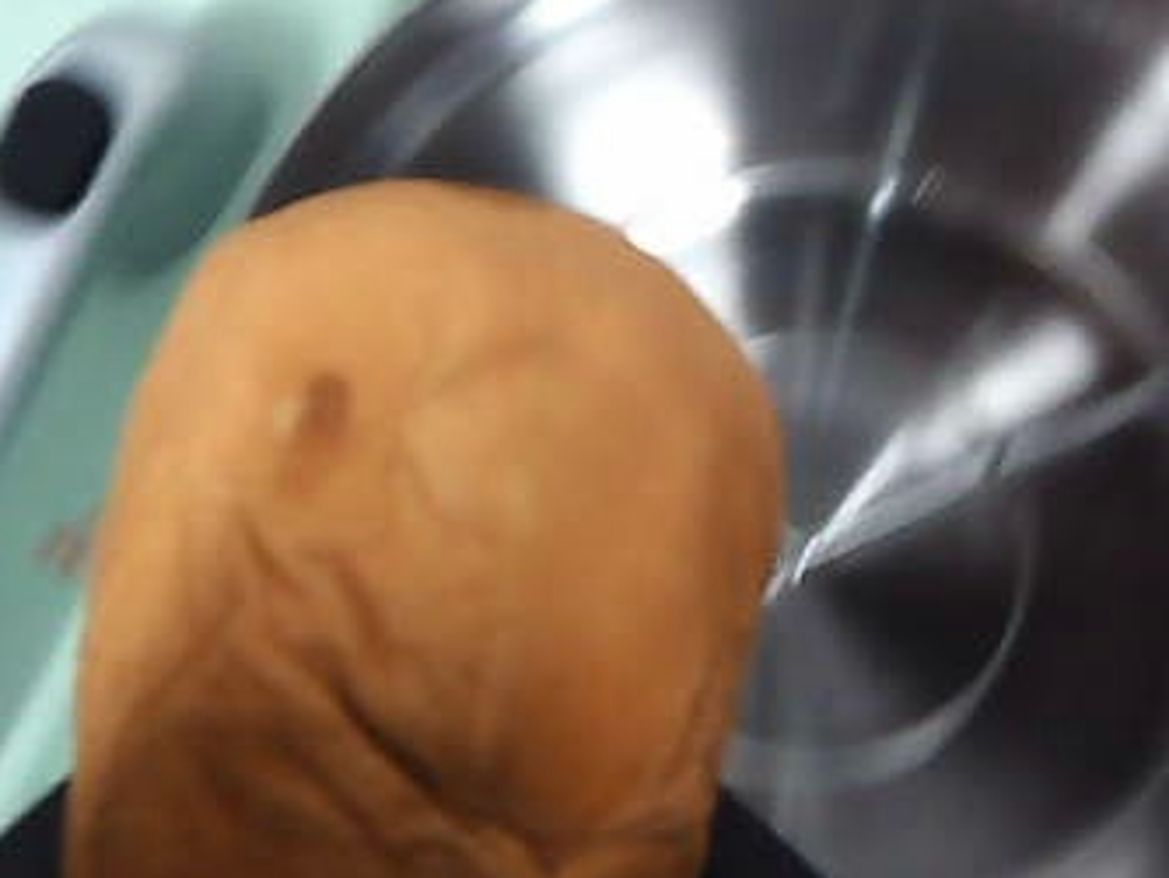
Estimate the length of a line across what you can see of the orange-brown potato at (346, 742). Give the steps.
True span: about 3.9 cm
Endpoints: (78, 704), (715, 795)
Span in the image = sqrt((715 - 78)^2 + (795 - 704)^2) = 643 px
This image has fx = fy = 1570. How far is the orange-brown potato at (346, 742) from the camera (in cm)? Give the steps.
Distance from the camera = focal length * true span / span in the image = 1570 * 3.9 / 643 = 9.5 cm
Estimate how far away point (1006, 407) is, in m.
0.234
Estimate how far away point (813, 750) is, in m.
0.244
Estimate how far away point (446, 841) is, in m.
0.089
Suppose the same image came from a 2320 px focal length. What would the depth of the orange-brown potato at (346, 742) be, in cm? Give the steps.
Distance from the camera = focal length * true span / span in the image = 2320 * 3.9 / 643 = 14.1 cm
